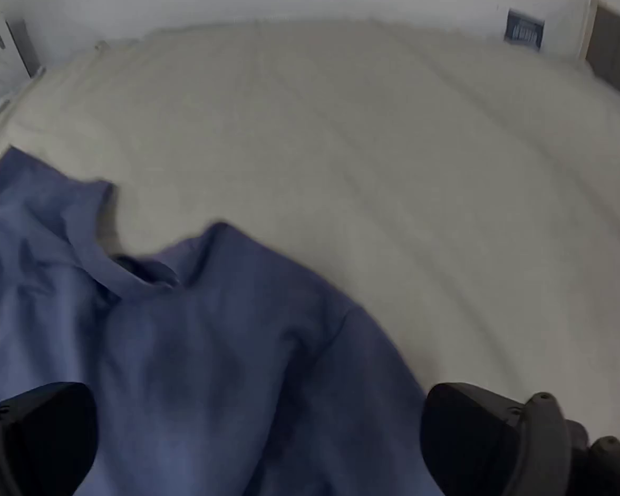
What is the direct line distance between the surface at x=170, y=66 and the surface at x=162, y=416?
=> 60.6 centimetres
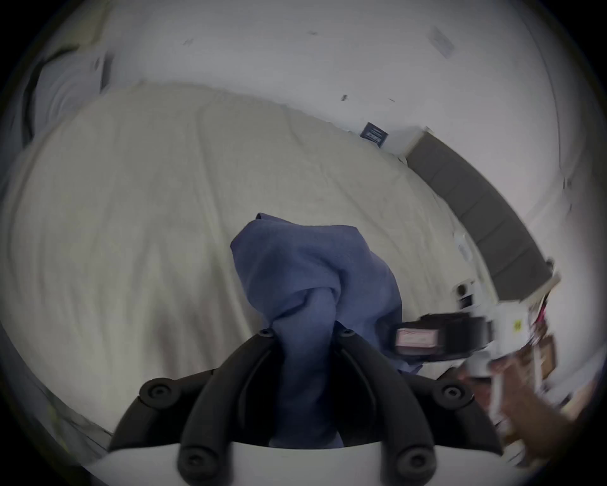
What is the direct line distance between the surface at x=396, y=170 and the surface at x=298, y=299?
=> 82.0 centimetres
